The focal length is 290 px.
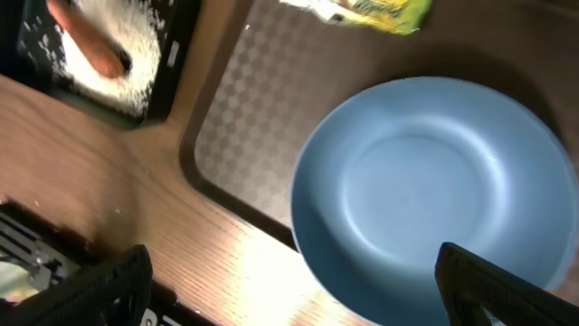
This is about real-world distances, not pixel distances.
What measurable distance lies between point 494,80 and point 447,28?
0.192 feet

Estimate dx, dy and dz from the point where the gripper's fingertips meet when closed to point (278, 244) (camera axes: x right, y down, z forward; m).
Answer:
(-0.009, 0.052, 0.215)

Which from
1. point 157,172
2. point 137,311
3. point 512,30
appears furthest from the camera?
point 157,172

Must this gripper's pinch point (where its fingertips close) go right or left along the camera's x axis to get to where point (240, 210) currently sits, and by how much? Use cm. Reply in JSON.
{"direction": "left", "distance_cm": 5.1}

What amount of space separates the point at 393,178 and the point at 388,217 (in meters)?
0.038

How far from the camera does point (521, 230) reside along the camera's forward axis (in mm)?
247

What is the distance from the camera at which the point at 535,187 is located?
241mm

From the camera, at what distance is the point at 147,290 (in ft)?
0.315

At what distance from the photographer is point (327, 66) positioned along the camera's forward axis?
10.99 inches

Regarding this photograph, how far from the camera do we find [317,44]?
0.918 ft

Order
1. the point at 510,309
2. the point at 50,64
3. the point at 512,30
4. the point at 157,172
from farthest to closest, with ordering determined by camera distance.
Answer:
the point at 50,64 > the point at 157,172 > the point at 512,30 > the point at 510,309

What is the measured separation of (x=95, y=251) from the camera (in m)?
0.385

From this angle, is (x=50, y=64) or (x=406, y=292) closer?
(x=406, y=292)

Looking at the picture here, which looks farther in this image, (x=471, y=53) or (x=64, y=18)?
(x=64, y=18)

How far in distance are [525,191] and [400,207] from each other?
100 millimetres

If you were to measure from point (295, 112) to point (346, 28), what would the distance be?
9.1 cm

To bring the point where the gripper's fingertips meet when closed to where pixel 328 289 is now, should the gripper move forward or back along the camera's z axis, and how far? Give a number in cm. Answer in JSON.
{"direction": "forward", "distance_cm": 15.4}

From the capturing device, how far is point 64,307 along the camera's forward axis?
6.2cm

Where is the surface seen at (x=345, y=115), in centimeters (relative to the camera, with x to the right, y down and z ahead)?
(5.0, -4.0, 25.2)

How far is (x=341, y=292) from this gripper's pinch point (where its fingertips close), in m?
0.183

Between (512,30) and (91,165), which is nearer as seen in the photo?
(512,30)

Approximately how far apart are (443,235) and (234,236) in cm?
21.0

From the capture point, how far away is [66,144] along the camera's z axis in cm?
38.2

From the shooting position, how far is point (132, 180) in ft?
1.174

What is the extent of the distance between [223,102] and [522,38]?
271mm

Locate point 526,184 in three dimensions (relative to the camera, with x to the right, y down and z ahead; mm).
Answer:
(201, 19, 243)

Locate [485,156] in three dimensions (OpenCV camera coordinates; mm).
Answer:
(170, -5, 249)
